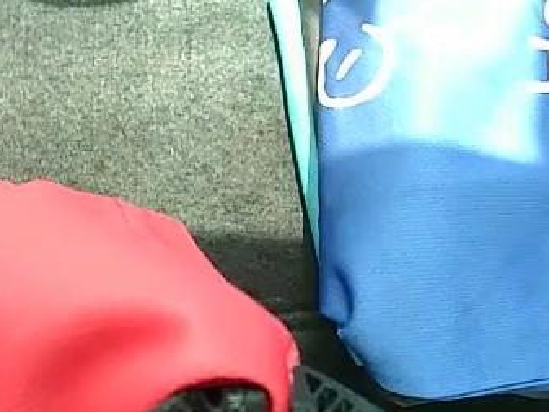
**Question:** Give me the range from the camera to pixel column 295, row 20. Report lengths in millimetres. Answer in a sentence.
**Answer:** Measured from the camera, pixel column 295, row 20 is 278 mm away.

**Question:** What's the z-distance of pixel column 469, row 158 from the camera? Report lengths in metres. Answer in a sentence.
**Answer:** Seen from the camera, pixel column 469, row 158 lies at a depth of 0.22 m.

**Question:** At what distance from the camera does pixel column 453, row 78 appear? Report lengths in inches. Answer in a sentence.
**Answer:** Pixel column 453, row 78 sits 9 in from the camera.

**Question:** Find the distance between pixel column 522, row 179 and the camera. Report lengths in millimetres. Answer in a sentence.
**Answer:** From the lens, pixel column 522, row 179 is about 219 mm away.

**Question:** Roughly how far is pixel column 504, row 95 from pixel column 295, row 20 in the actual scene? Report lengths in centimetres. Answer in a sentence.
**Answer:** Pixel column 504, row 95 and pixel column 295, row 20 sit about 9 cm from each other.

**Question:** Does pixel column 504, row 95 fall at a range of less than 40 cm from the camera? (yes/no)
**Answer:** yes

